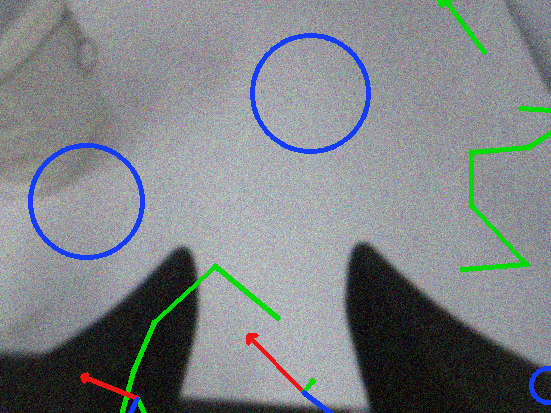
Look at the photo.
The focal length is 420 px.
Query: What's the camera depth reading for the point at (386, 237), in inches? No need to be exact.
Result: approximately 15 in
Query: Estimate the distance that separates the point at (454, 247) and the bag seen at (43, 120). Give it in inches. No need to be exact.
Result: approximately 14 in
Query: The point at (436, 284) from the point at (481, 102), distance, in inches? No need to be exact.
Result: approximately 9 in
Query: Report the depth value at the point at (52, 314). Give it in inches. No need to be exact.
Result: approximately 14 in
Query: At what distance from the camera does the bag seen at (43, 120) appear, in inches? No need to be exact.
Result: approximately 14 in
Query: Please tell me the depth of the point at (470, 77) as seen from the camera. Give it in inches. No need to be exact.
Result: approximately 19 in
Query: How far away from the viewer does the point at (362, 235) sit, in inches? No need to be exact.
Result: approximately 15 in
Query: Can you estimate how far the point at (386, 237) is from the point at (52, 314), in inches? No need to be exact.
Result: approximately 11 in
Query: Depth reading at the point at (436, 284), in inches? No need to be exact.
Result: approximately 14 in
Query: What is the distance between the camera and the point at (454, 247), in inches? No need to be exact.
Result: approximately 14 in
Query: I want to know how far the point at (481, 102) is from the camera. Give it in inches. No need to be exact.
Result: approximately 18 in
